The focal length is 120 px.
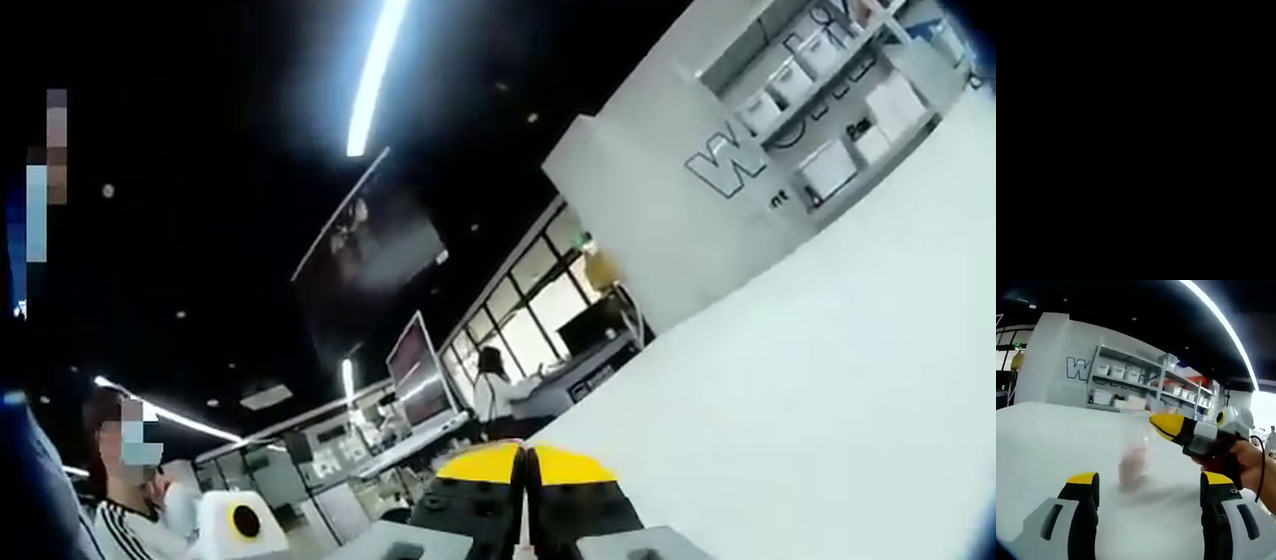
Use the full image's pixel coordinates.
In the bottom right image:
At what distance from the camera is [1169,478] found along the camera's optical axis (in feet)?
0.747

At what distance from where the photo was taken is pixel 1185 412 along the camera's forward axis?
345.8 cm

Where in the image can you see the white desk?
(1030, 437)

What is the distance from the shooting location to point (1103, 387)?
2.843 metres

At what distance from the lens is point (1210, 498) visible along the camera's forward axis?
5.9cm

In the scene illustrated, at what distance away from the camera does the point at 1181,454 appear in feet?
1.240

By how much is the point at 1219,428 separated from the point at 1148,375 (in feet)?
10.839

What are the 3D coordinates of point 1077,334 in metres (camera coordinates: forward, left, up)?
(2.127, 1.420, 1.960)

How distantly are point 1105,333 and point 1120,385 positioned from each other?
56.87 inches

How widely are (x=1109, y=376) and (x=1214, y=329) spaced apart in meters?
2.650

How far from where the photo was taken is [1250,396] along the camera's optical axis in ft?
9.990

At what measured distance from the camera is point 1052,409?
706 millimetres

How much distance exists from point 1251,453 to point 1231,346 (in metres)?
3.665

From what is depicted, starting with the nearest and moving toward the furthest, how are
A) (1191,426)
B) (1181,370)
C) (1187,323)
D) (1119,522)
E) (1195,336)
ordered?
1. (1119,522)
2. (1191,426)
3. (1187,323)
4. (1195,336)
5. (1181,370)

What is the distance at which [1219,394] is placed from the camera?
421.2cm

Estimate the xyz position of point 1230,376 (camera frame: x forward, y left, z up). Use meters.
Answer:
(3.763, -3.868, 1.814)

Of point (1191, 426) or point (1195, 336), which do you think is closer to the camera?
point (1191, 426)

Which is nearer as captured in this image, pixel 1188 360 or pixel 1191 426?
pixel 1191 426
